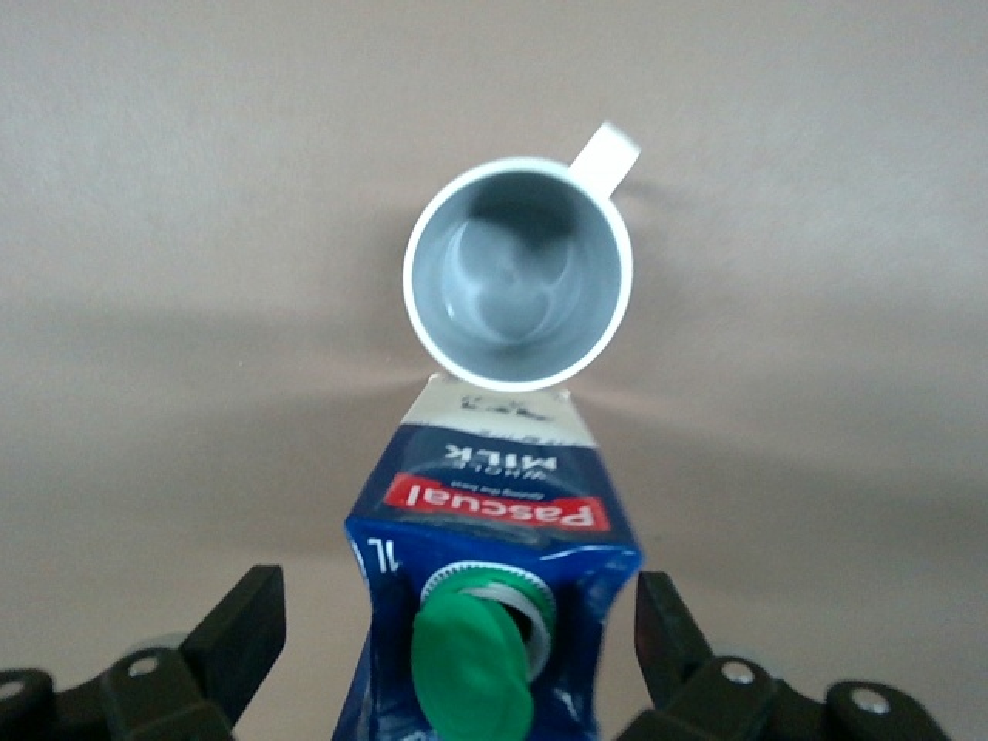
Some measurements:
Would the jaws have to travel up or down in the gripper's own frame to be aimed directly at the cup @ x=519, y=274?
up
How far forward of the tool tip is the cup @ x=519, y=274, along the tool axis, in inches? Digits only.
6.0
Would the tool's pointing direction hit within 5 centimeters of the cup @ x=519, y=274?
no
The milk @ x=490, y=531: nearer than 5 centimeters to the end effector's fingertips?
yes
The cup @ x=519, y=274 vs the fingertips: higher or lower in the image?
higher
